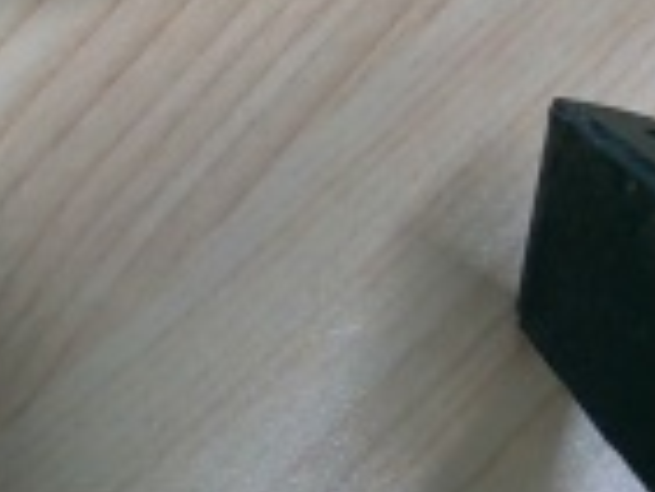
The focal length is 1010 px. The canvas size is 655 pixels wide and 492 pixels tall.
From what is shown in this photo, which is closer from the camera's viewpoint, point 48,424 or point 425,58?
point 48,424

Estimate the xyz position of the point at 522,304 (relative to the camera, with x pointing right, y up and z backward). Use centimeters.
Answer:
(1.9, -0.6, -11.1)

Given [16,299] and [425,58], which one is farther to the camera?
[425,58]

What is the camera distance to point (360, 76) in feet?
0.393

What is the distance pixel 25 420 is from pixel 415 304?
0.138 feet

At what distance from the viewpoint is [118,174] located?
109mm

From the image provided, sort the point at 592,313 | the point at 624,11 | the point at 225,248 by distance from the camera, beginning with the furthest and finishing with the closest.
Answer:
the point at 624,11
the point at 225,248
the point at 592,313

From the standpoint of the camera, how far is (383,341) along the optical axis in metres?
0.108

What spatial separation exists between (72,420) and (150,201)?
25 mm

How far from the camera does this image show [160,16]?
11.8 cm

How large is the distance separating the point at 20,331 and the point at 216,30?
0.142 ft

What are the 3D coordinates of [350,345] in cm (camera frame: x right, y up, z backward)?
(0.2, -1.0, -10.7)

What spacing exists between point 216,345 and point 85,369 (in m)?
0.013

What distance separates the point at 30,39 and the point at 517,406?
0.067 m

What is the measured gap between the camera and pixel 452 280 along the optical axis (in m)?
0.112

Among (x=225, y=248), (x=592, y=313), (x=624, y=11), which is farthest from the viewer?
(x=624, y=11)

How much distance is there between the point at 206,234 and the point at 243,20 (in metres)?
0.028

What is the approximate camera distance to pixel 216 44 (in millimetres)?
118

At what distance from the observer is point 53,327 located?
10.1cm

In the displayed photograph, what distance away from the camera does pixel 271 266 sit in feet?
0.355

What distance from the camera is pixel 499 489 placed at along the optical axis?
0.340ft

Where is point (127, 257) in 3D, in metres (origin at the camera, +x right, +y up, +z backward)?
(-0.021, -0.001, -0.105)
